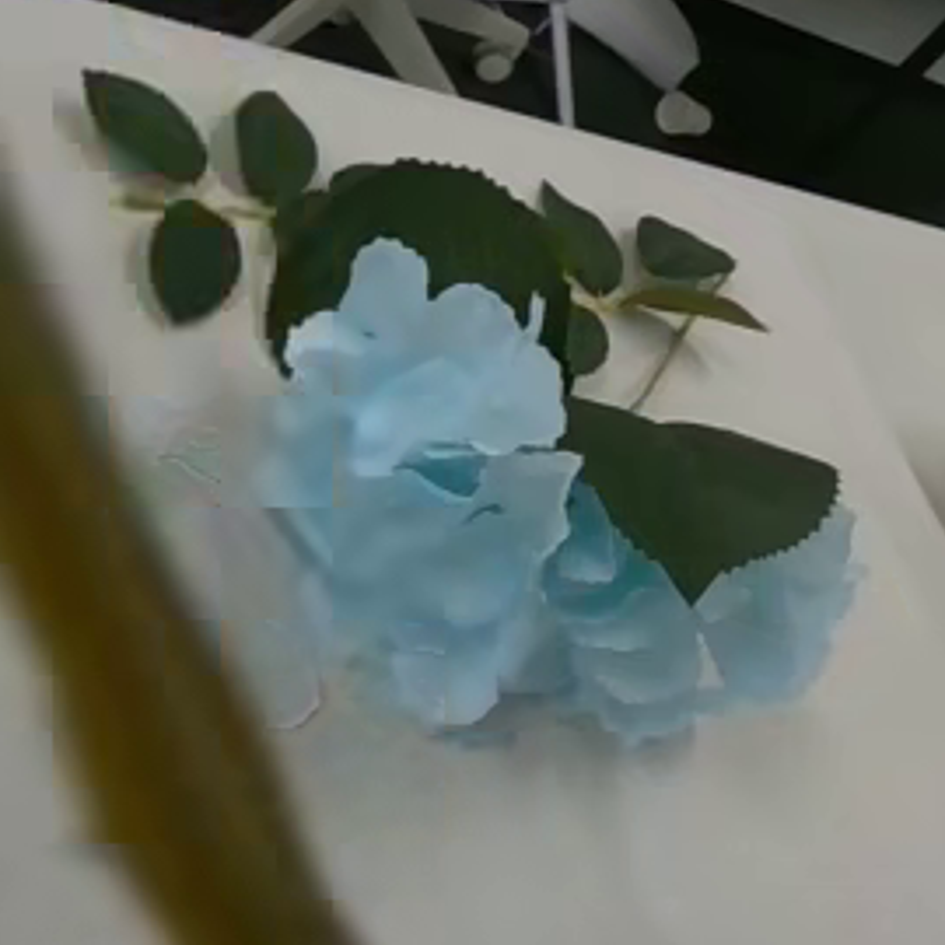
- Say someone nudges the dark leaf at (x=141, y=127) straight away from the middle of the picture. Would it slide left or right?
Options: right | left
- left
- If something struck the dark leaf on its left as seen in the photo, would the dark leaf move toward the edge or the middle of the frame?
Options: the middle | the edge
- the middle
